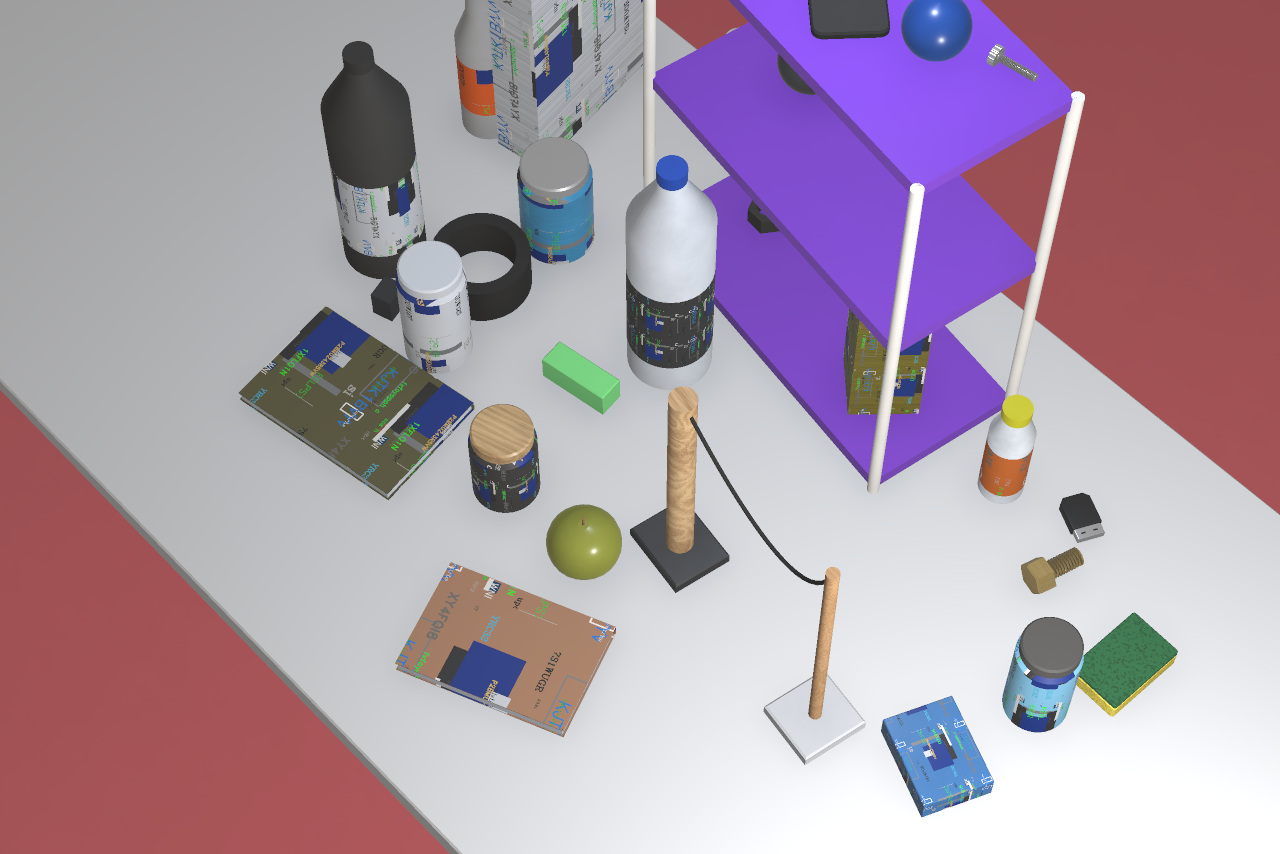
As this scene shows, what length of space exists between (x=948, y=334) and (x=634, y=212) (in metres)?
0.399

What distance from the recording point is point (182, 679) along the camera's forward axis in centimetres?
325.5

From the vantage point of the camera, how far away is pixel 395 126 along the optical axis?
2.488m

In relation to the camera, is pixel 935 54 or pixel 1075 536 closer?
pixel 935 54

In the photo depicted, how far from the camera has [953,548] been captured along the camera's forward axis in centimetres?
250.3

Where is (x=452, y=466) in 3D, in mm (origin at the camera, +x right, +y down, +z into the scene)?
(-188, 40, 2555)

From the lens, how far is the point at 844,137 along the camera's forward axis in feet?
8.065

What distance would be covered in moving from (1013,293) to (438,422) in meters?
1.258

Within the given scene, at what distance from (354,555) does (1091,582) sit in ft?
2.371

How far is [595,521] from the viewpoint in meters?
2.443

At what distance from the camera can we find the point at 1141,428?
257.8 centimetres

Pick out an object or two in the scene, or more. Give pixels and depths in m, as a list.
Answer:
- plug (1081,517): 2.508 m
- block (581,377): 2.574 m

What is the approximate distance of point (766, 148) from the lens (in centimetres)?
245.1

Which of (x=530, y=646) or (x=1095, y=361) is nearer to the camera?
(x=530, y=646)

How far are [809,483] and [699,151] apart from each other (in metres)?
0.435

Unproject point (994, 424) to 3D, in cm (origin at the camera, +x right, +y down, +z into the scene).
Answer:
(34.2, -0.2, 245.0)

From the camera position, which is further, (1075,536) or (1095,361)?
(1095,361)

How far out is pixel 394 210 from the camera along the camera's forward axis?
8.484ft
